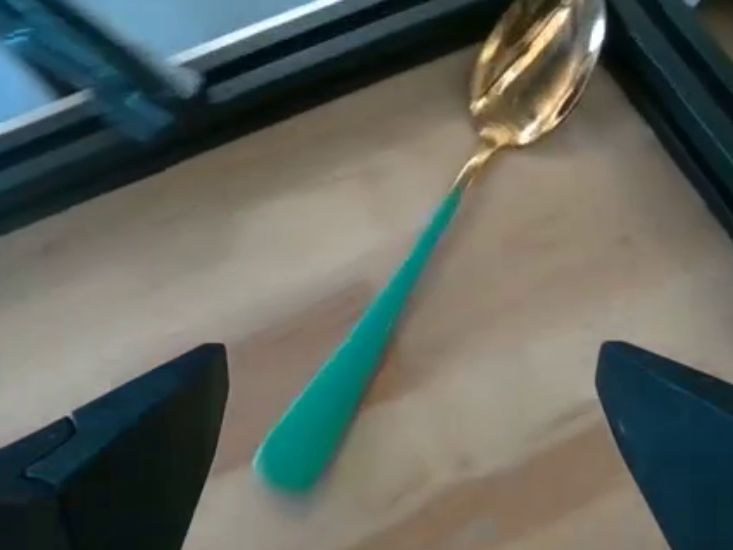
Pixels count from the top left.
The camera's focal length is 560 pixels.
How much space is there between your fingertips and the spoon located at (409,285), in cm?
6.2
